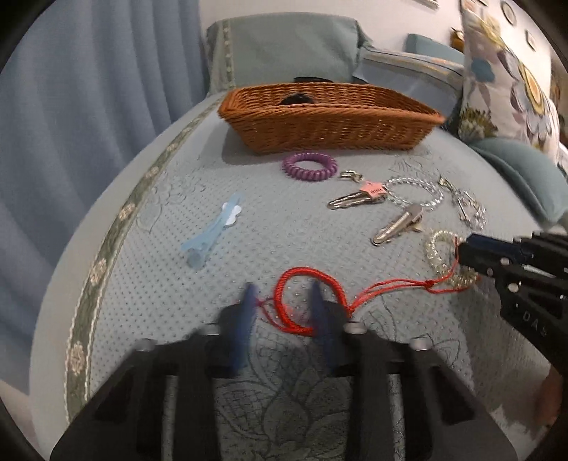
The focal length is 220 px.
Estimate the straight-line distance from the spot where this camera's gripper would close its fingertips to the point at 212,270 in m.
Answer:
0.050

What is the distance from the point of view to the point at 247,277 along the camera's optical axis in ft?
0.445

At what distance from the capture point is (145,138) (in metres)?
0.498

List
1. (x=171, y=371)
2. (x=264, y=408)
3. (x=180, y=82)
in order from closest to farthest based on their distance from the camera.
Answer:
(x=171, y=371), (x=264, y=408), (x=180, y=82)

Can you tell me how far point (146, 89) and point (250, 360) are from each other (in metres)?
0.754

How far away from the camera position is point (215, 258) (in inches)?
5.82

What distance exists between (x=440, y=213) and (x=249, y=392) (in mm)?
205

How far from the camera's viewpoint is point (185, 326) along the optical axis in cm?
11.4

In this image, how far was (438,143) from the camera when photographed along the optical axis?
294 mm

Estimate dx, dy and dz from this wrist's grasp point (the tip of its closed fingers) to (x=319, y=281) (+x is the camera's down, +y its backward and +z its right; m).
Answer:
(-0.006, 0.000, 0.022)

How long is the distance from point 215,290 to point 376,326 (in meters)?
0.099

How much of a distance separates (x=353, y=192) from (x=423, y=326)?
0.129 meters

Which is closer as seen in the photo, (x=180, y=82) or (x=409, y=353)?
(x=409, y=353)

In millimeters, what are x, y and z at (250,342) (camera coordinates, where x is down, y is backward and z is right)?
(59, -107, -18)

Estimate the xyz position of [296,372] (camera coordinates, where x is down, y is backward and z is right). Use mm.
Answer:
(70, -95, 7)

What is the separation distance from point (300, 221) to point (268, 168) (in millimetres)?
88

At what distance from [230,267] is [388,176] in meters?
0.180

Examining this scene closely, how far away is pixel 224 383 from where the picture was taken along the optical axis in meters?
0.091

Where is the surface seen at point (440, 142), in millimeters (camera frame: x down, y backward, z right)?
(-172, -302, 291)

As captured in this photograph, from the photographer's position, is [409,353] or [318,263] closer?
[409,353]

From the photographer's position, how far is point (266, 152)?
0.811 ft

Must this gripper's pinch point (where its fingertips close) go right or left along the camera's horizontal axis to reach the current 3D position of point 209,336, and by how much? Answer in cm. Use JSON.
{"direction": "left", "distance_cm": 2.8}

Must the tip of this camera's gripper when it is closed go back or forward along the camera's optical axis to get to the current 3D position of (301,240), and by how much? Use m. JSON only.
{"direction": "forward", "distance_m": 0.024}

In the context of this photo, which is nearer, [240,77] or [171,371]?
[171,371]

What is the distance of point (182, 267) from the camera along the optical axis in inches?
5.68

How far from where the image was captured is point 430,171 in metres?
0.217

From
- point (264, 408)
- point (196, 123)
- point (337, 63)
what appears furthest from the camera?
point (337, 63)
